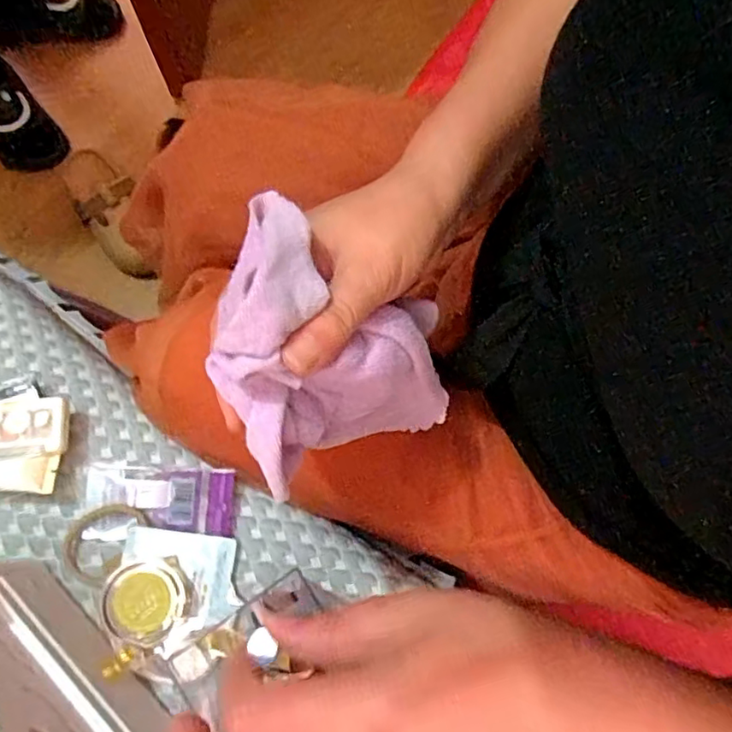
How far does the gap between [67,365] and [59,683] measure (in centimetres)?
21.4

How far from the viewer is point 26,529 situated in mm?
391

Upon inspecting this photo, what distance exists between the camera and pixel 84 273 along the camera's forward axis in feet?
3.36

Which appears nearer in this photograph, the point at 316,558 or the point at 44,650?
the point at 44,650

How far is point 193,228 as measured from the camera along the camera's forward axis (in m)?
0.48

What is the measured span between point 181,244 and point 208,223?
0.04 m

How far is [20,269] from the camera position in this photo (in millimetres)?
529

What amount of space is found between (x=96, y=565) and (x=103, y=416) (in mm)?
99

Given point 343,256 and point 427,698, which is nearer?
point 427,698

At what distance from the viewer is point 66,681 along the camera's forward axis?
31.0 cm

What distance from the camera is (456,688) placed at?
182 millimetres

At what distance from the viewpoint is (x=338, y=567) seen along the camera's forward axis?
1.307ft

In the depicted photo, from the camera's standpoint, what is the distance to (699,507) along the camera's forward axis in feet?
1.11

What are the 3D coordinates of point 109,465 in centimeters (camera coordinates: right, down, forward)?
(-17.2, 6.7, 39.7)

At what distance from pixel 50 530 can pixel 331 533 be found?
186mm

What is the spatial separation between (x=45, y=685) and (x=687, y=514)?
1.174 feet

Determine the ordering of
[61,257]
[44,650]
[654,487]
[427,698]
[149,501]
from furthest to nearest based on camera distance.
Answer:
[61,257], [149,501], [654,487], [44,650], [427,698]

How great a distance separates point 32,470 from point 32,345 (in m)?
0.10

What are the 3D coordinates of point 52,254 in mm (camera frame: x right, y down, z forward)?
(-531, -189, 1002)

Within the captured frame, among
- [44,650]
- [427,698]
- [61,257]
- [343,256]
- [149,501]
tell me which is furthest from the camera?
[61,257]

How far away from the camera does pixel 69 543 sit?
0.39 meters

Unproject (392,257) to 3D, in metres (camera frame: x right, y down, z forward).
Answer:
(0.012, -0.047, 0.259)
